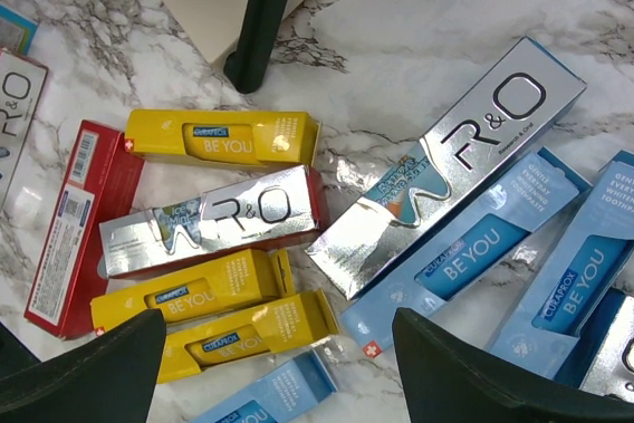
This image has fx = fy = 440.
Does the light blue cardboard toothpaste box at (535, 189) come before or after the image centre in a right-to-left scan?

before

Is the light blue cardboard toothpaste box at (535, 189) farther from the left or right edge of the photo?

left

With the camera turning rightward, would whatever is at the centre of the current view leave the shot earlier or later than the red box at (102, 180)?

later

